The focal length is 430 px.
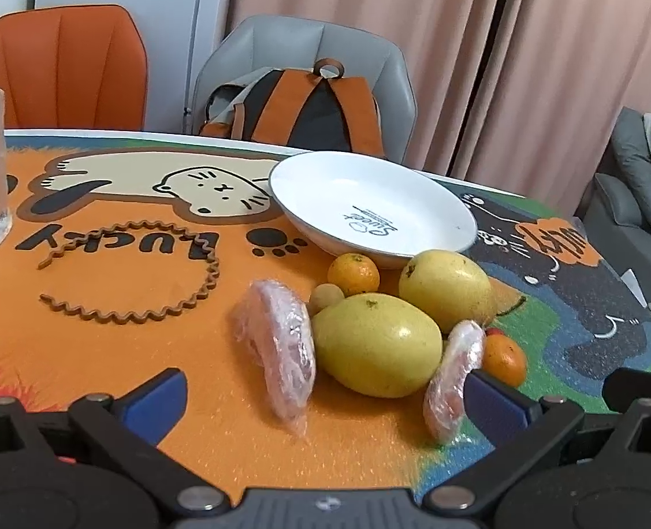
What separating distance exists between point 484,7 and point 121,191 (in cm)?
155.1

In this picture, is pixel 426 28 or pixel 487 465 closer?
pixel 487 465

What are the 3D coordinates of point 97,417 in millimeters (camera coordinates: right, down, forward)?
(-50, 33, 80)

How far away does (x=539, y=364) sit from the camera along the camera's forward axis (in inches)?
12.60

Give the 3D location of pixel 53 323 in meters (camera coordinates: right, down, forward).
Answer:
(-0.187, 0.040, 0.251)

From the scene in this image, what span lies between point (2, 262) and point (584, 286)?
23.64 inches

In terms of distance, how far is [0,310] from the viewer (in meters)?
0.244

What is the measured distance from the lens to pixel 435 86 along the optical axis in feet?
5.123

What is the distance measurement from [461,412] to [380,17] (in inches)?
60.75

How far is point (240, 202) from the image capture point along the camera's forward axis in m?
0.432

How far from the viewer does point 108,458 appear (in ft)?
0.222

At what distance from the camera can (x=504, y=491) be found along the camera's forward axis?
0.061 meters

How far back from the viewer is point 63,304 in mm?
262

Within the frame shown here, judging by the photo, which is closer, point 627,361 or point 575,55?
point 627,361

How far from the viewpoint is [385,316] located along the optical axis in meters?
0.249

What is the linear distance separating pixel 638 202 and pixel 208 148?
2.087m

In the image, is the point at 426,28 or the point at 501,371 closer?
the point at 501,371

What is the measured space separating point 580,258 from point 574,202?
180.2cm

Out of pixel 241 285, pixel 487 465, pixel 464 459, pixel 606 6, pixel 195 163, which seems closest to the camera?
pixel 487 465

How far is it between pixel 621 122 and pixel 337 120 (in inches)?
73.02

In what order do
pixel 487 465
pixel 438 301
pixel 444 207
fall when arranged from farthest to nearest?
1. pixel 444 207
2. pixel 438 301
3. pixel 487 465

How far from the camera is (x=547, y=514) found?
0.165 feet

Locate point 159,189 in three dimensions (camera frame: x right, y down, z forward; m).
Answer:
(-0.173, -0.079, 0.422)
